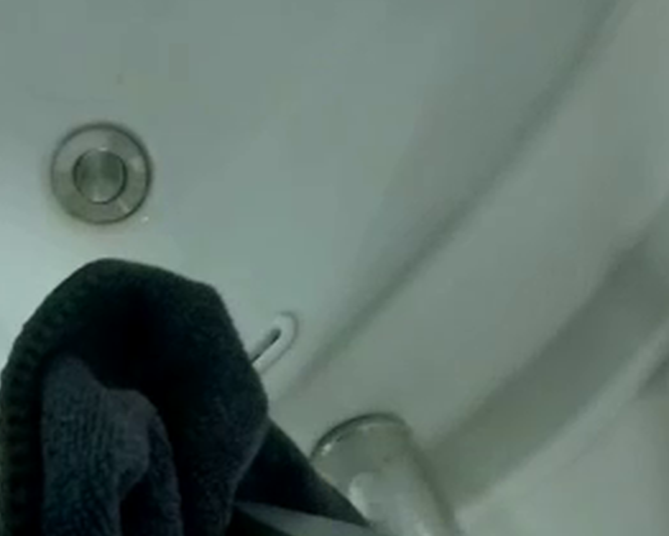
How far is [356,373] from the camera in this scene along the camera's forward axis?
20.0 cm

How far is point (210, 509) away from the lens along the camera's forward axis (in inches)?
2.80

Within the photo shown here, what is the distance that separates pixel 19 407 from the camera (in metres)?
0.051

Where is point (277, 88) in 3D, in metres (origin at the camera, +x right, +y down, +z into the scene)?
(-0.030, -0.115, 0.239)

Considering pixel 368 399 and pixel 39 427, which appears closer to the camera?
pixel 39 427

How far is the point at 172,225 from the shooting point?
0.814 ft

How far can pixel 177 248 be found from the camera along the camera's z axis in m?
0.247

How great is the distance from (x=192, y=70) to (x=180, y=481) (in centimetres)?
23.3

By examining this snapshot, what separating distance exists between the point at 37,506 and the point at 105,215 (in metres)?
0.229

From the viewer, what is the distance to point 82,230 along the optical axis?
0.229 metres

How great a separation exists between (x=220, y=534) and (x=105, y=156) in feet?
0.772

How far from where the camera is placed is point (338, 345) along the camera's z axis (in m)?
0.197

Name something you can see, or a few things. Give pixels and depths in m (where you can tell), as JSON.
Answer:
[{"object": "chrome faucet", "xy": [379, 465]}, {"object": "dark knitted cloth", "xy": [113, 435], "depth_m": 0.059}]

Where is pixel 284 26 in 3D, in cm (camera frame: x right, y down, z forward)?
(-2.0, -15.0, 22.8)

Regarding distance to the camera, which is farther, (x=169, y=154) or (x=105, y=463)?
(x=169, y=154)

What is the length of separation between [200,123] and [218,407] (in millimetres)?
207

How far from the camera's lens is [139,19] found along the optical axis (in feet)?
0.641

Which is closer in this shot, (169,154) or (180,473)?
(180,473)
